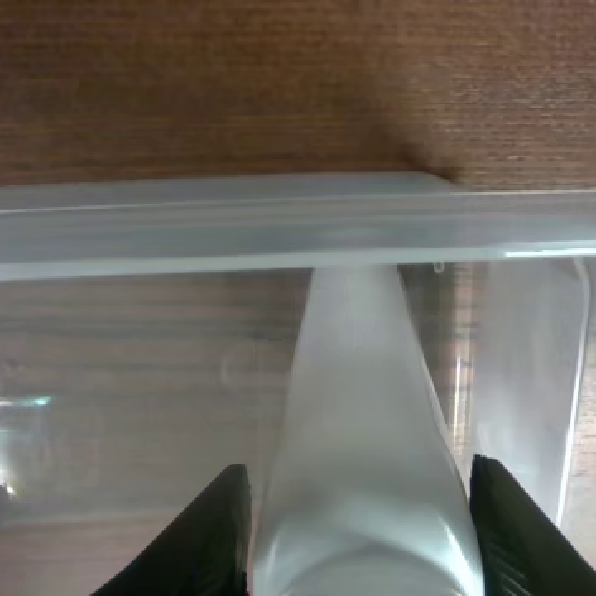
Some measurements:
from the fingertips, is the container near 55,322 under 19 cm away yep
